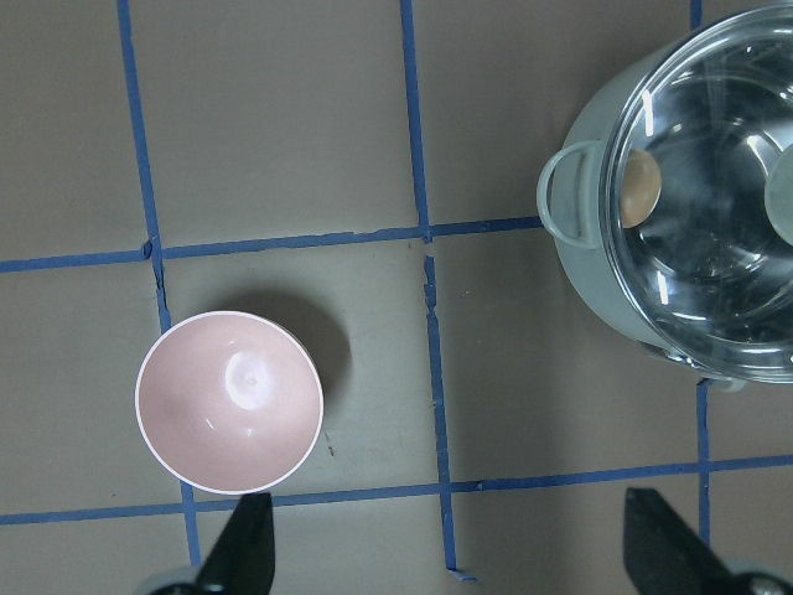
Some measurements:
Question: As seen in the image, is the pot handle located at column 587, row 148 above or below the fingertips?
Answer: above

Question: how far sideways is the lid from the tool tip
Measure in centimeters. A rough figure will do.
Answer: right by 23

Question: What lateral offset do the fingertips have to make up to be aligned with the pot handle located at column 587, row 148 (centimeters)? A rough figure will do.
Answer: right by 11

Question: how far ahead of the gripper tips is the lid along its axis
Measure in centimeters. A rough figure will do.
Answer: 32

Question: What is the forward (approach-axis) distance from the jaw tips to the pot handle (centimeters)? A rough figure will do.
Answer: 24

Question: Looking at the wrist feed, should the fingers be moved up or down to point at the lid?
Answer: up

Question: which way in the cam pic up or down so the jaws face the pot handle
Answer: up

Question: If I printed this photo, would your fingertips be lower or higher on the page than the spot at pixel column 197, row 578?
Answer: higher

